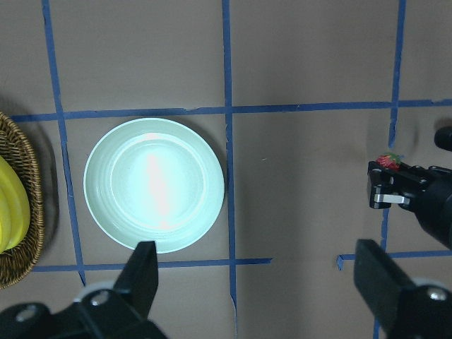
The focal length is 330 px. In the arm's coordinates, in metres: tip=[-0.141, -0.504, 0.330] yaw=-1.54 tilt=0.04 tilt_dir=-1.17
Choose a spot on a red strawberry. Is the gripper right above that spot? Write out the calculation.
Red strawberry: at (390, 160)
Where the gripper would land: (235, 152)
Gap right in the image ≈ 0.195 m
Gap up in the image ≈ -0.004 m
Image right, in the arm's axes = (cos(yaw), sin(yaw)) = (cos(-1.54), sin(-1.54)) = (0.031, -1.000)
Image up, in the arm's axes = (-sin(yaw), cos(yaw)) = (1.000, 0.031)
Move = gap right × image right + gap up × image up = 0.195 × (0.031, -1.000) + (-0.004) × (1.000, 0.031) = (0.002, -0.195) m
Goal = tip + move = (-0.141, -0.504) + (0.002, -0.195) = (-0.139, -0.699) m
Length of the move = √(0.002² + (-0.195)²) = 0.195 m
Lined up (within 0.02 m)? 0.195 ≥ 0.02, so no
